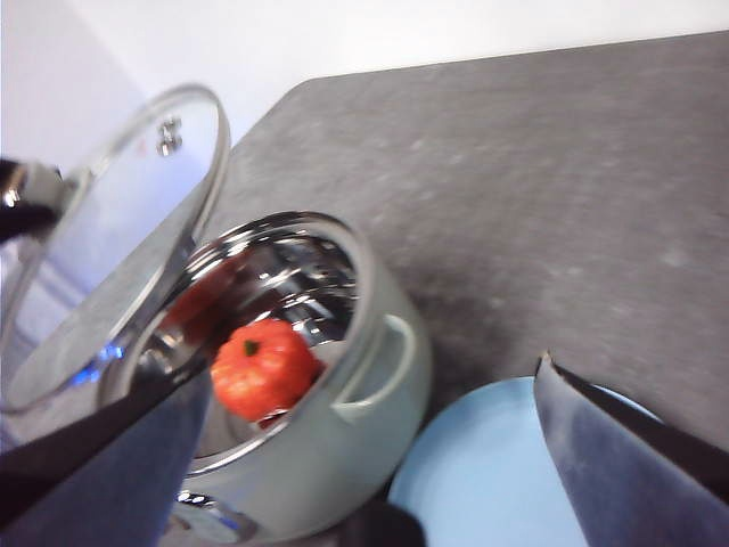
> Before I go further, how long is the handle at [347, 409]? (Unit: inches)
2.7 in
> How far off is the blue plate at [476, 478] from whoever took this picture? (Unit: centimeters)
36.4 cm
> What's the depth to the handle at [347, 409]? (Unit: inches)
12.0 in
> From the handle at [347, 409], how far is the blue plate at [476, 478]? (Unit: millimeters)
123 mm
